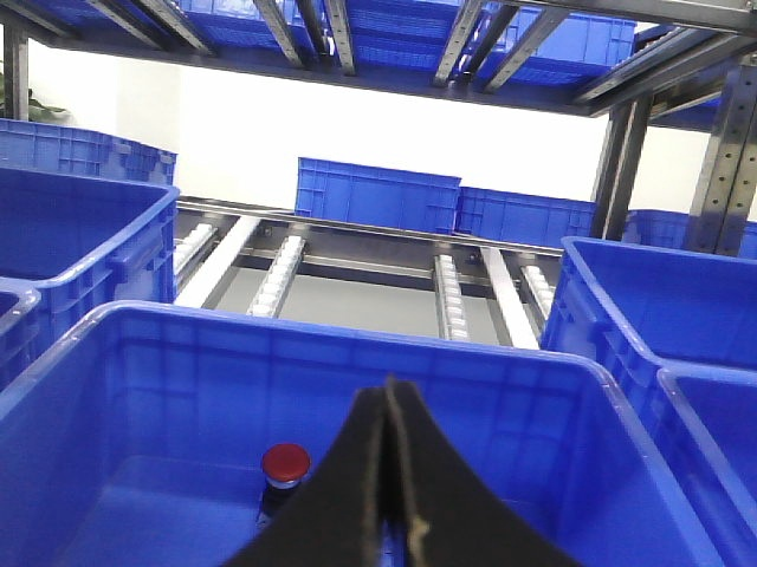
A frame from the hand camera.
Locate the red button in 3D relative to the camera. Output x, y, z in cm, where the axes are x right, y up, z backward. (-7.1, -15.3, -46.7)
